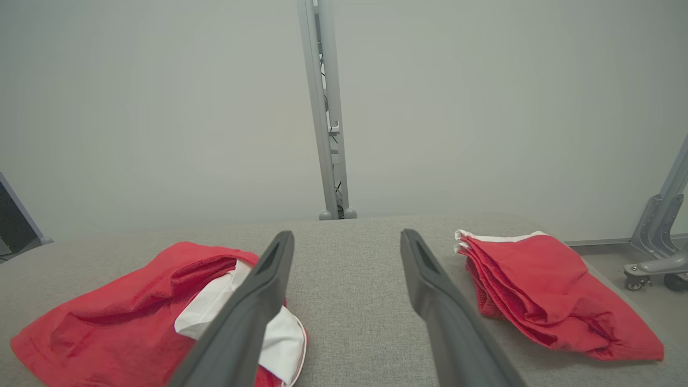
Let me know the depth of the spot at (564, 297). Round it. 0.24 m.
What depth does the camera see the garment at (117, 306) at? Round it. 0.25 m.
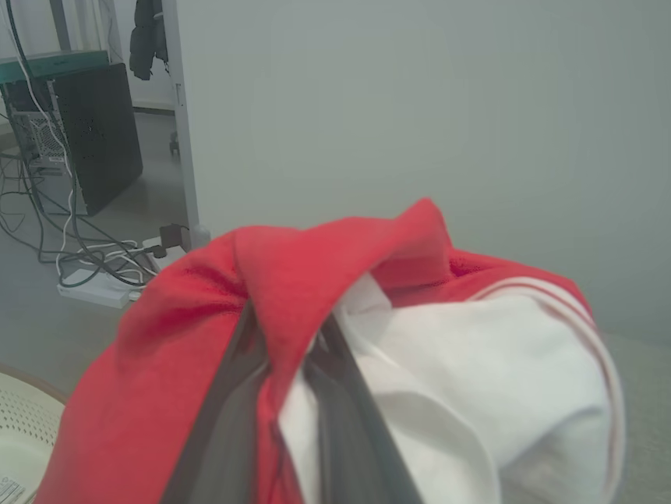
Let me know the depth of the spot at (619, 151). Round it. 0.53 m.
What depth does the camera see the spot at (206, 133) at? Round it. 0.68 m.
